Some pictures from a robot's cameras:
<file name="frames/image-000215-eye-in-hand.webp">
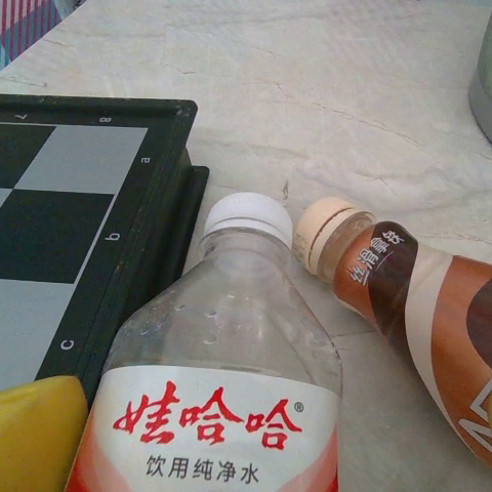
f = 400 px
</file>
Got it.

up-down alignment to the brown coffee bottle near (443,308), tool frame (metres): 0.005 up
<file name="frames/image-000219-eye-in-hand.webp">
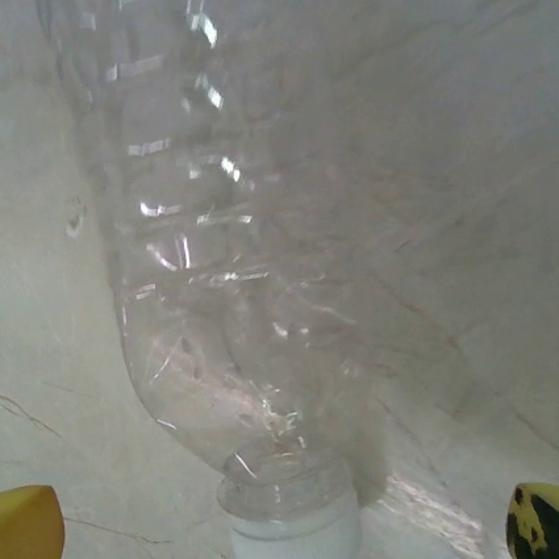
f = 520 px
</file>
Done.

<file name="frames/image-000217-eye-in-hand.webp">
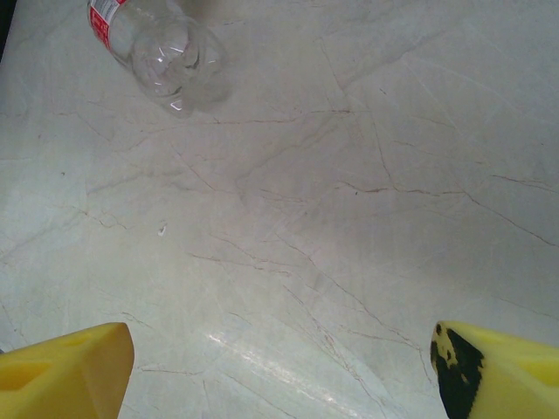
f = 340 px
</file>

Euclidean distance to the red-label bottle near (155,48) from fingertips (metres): 0.198
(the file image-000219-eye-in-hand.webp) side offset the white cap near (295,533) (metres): 0.003 to the right
